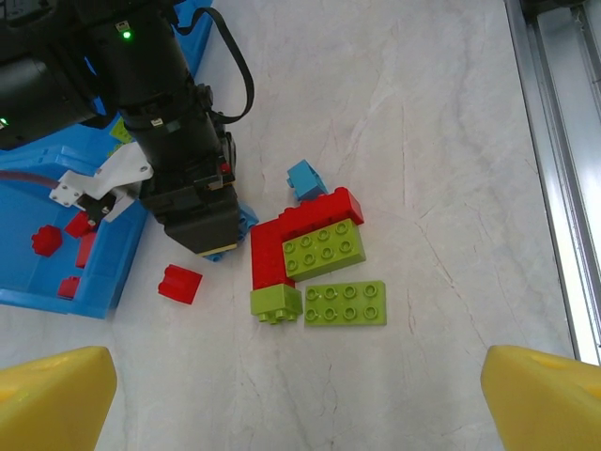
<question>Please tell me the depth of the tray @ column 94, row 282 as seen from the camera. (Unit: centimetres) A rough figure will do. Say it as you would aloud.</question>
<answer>thirty-eight centimetres</answer>
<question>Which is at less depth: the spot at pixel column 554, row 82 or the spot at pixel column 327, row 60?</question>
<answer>the spot at pixel column 554, row 82</answer>
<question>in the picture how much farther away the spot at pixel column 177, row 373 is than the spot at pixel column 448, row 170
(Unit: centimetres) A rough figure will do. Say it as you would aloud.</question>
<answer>five centimetres</answer>
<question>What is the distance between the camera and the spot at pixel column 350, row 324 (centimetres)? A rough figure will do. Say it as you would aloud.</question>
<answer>twenty-seven centimetres</answer>
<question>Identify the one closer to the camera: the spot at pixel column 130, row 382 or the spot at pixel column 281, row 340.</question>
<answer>the spot at pixel column 281, row 340</answer>
